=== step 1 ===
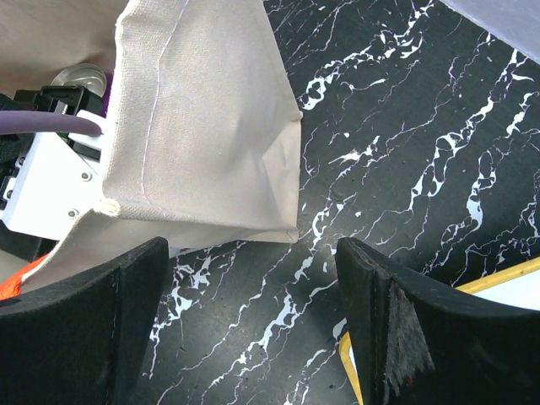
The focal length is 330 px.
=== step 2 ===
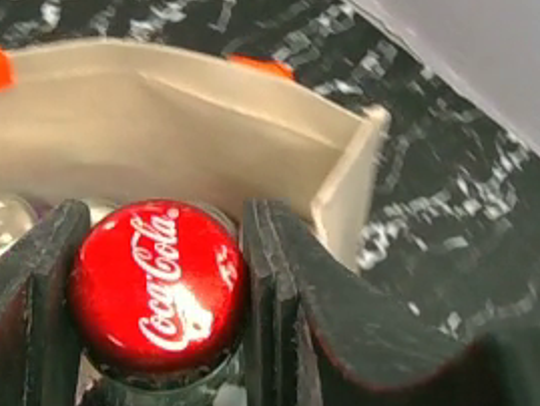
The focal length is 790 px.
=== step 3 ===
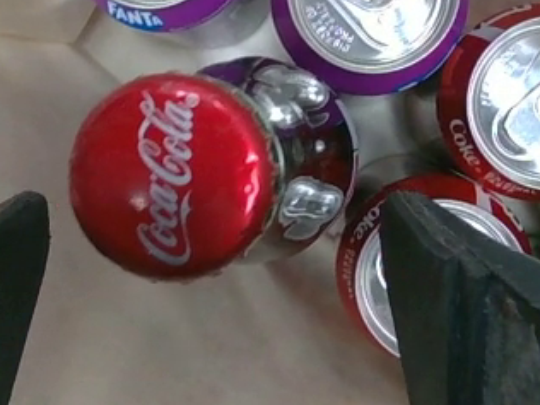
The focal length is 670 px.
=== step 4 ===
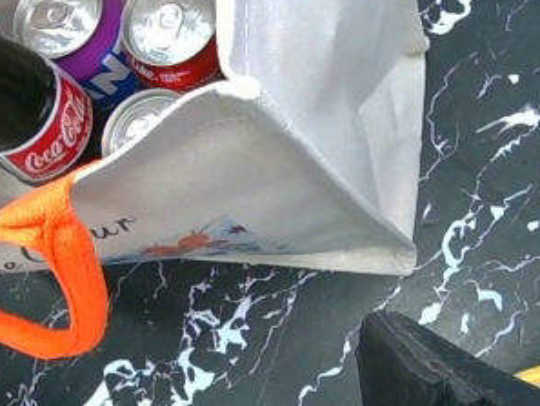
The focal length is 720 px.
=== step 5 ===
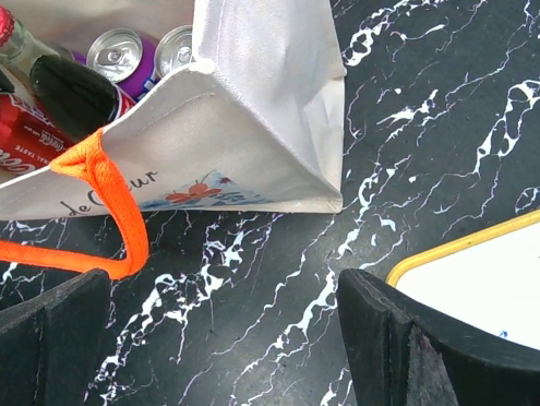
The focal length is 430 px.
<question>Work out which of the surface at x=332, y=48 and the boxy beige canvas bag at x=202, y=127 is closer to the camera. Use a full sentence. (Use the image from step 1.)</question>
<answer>In the depth comparison of the surface at x=332, y=48 and the boxy beige canvas bag at x=202, y=127, the closer one is the boxy beige canvas bag at x=202, y=127.</answer>
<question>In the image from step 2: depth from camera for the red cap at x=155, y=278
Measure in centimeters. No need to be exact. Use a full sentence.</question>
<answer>The red cap at x=155, y=278 appears at a camera distance of 11 centimetres.</answer>
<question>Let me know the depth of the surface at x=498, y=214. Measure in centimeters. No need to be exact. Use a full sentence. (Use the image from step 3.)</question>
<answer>The surface at x=498, y=214 appears at a camera distance of 21 centimetres.</answer>
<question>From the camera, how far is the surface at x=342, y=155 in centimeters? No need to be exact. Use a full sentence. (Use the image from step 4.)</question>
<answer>The image puts the surface at x=342, y=155 at a depth of 32 centimetres.</answer>
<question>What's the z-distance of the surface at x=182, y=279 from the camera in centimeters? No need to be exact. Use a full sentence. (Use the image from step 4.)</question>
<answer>Looking through the camera, the surface at x=182, y=279 is about 46 centimetres away.</answer>
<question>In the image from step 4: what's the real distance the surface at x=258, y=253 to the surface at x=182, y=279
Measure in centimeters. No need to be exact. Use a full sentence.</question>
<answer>The real-world distance between the surface at x=258, y=253 and the surface at x=182, y=279 is approximately 7 centimetres.</answer>
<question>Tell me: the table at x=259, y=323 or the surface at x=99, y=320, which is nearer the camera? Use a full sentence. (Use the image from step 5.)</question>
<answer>Between the surface at x=99, y=320 and the table at x=259, y=323, the nearer to the camera turns out to be the surface at x=99, y=320.</answer>
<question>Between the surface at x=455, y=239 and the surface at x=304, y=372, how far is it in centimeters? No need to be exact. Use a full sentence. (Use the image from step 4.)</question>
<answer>The direct distance between the surface at x=304, y=372 and the surface at x=455, y=239 works out to 12 centimetres.</answer>
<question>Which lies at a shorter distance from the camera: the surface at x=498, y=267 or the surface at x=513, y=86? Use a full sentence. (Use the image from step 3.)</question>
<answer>Weighing the surface at x=498, y=267 against the surface at x=513, y=86 for camera distance, the nearer is the surface at x=498, y=267.</answer>
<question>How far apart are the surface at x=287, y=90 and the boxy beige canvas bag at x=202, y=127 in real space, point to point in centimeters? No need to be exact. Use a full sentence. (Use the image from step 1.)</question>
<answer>The boxy beige canvas bag at x=202, y=127 lies at a distance from the surface at x=287, y=90 of about 17 centimetres.</answer>
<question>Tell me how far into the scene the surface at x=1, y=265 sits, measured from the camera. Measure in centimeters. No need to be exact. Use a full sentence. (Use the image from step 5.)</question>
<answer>From the look of it, the surface at x=1, y=265 is 48 centimetres from the camera.</answer>
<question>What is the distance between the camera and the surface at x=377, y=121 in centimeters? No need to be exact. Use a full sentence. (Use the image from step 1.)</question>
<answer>The depth of the surface at x=377, y=121 is 37 centimetres.</answer>
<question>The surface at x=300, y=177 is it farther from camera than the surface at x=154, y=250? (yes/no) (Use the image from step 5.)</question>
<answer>No</answer>
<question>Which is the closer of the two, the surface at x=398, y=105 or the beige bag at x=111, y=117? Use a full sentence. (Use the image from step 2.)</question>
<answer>In the comparison between the surface at x=398, y=105 and the beige bag at x=111, y=117, the closer to the camera is the beige bag at x=111, y=117.</answer>
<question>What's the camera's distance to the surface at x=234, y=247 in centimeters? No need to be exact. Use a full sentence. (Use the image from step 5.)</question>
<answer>The distance between the lens and the surface at x=234, y=247 is 43 centimetres.</answer>
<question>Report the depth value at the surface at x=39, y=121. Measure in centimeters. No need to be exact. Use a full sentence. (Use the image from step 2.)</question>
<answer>In camera coordinates, the surface at x=39, y=121 has a depth of 52 centimetres.</answer>
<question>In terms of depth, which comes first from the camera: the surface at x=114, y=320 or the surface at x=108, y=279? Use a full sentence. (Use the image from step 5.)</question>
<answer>Between the surface at x=114, y=320 and the surface at x=108, y=279, the one more in the foreground is the surface at x=108, y=279.</answer>
